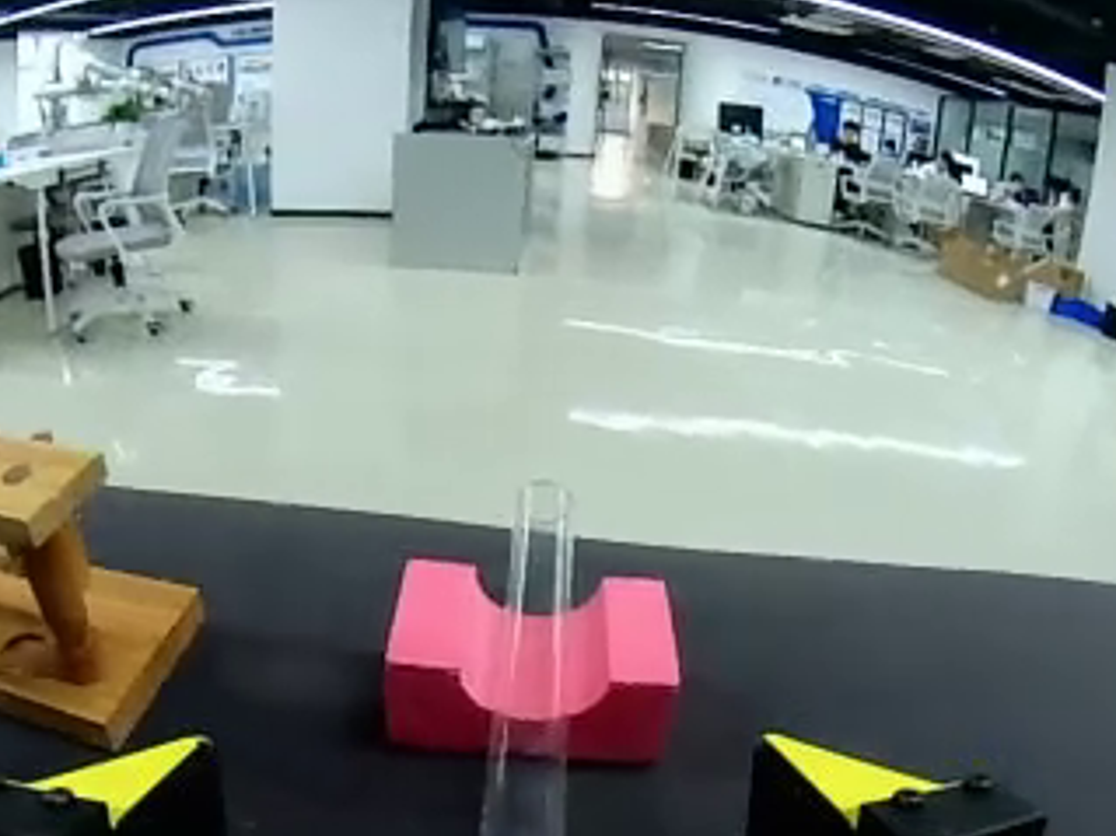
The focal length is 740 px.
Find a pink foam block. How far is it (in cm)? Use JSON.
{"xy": [449, 687], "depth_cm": 19.2}
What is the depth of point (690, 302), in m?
3.515
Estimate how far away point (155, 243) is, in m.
2.675
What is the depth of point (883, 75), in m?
5.145
